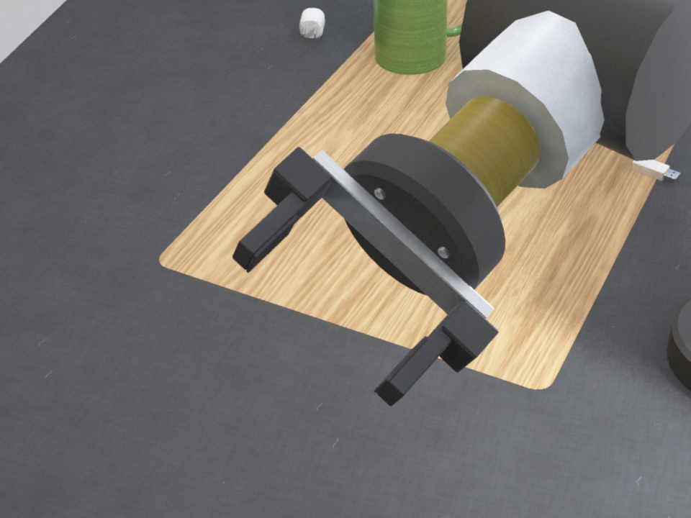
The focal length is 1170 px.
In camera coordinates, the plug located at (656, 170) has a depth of 110.4 cm.
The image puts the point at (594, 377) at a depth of 91.8 cm.
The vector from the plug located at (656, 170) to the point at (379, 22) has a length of 33.8 cm.
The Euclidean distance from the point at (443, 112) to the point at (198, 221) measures 29.3 cm.
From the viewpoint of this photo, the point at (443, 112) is 120.7 cm away.
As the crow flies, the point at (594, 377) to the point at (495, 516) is 16.0 cm.
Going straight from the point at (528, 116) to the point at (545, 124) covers 0.8 cm.
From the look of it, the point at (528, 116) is 48.8 cm from the camera.
